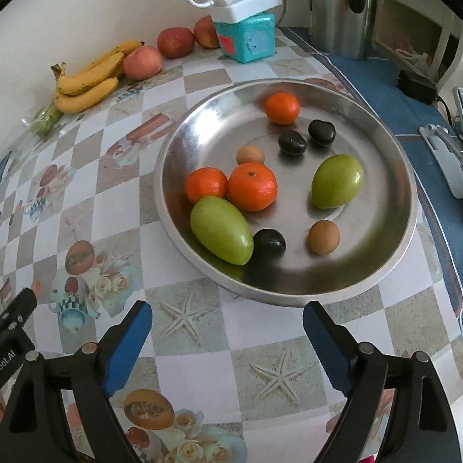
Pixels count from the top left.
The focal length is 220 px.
> If you set the green mango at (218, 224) next to the metal plate at (376, 224) on a table, which would be smaller?
the green mango
> From the camera's view, does the metal plate at (376, 224) sit to the right or to the left of the green mango?
right
> To get to the green mango in this view, which way must the small dark fruit at (291, 142) slide, left or right?
left
> Judging by the image, which way, down or up, should the green mango go to reach the small dark fruit at (291, 142)?
up
